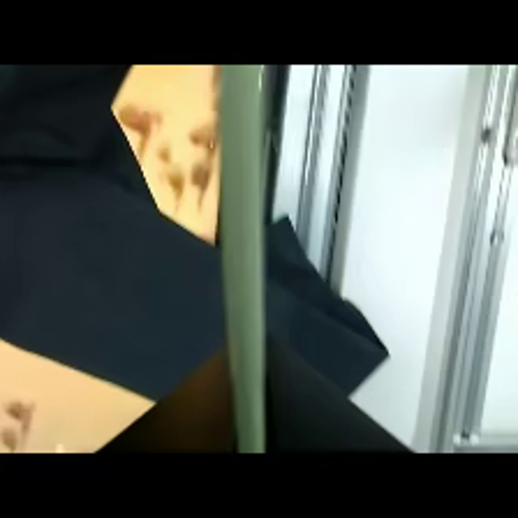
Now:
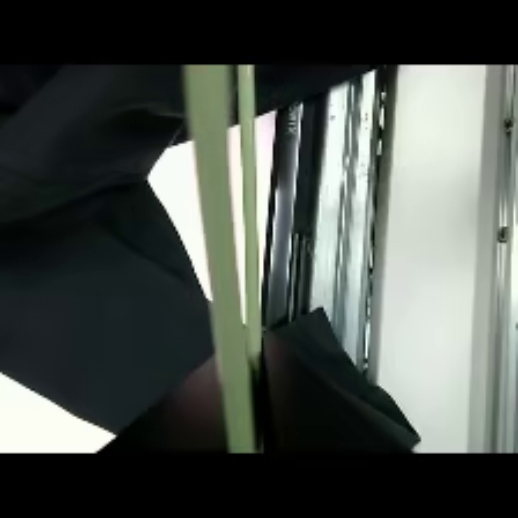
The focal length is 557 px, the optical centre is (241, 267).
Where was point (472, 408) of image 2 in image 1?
[436, 318]
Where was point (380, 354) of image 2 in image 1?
[346, 263]
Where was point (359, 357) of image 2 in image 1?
[323, 263]
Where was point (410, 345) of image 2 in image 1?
[378, 253]
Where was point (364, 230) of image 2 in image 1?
[336, 122]
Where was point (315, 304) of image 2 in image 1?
[279, 210]
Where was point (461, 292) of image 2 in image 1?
[436, 196]
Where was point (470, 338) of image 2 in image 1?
[441, 246]
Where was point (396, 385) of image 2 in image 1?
[361, 294]
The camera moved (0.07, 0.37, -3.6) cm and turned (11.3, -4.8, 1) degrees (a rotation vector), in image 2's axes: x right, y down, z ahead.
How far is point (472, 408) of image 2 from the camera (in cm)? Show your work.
Same point in image 1: (436, 318)
Lens distortion: small
With the camera's turn undone = (436, 318) rotated by (-11.3, 4.8, -1) degrees = (501, 432)
Disparity in x = 501 - 472 = 29 px
Pixels from centre = 501 - 241 = 260 px
Depth = (focal length × move right - pixels from centre × move ahead) / disparity = (557 × 0.07 - 260 × (-3.6)) / 29 = (38.99 - (-936)) / 29 = 974.99 / 29 = 33.6 cm
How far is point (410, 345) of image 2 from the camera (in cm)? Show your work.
Same point in image 1: (378, 253)
Lens distortion: small
With the camera's turn undone = (378, 253) rotated by (-11.3, 4.8, -1) degrees = (432, 362)
Disparity in x = 432 - 410 = 22 px
Pixels from centre = 432 - 241 = 191 px
Depth = (focal length × move right - pixels from centre × move ahead) / disparity = (557 × 0.07 - 191 × (-3.6)) / 22 = (38.99 - (-687.6)) / 22 = 726.59 / 22 = 33.0 cm
